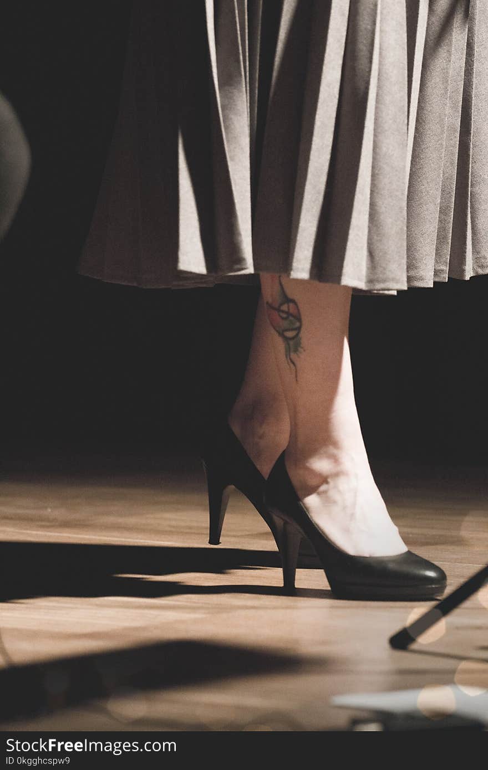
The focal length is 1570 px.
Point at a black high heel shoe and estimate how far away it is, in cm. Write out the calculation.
Location: (340, 562)
Edge pixels: (264, 502), (432, 597)
Size in pixels = sqrt((432 - 264)^2 + (597 - 502)^2) = 193 px
Real size: about 22.0 cm
Distance from the camera = focal length * real size / size in pixels = 1570 * 22.0 / 193 = 179.0 cm
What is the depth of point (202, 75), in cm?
179.9
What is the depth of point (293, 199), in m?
1.789
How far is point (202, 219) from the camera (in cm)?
178.9
